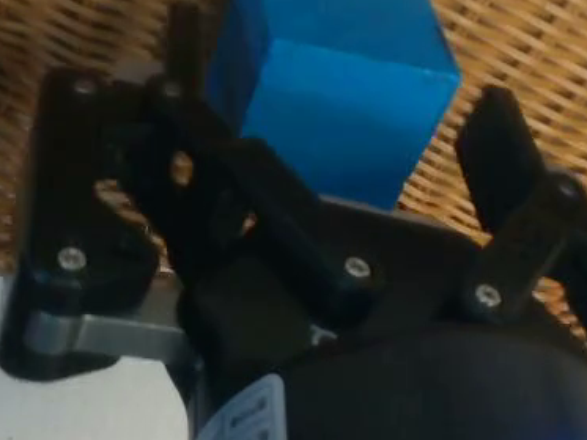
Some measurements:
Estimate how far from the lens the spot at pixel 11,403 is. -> ~402 millimeters
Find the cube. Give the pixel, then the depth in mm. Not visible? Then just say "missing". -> 335,79, 226 millimeters
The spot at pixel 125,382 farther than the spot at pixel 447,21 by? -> ~116 millimeters
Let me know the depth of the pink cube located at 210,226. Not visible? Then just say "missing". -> missing
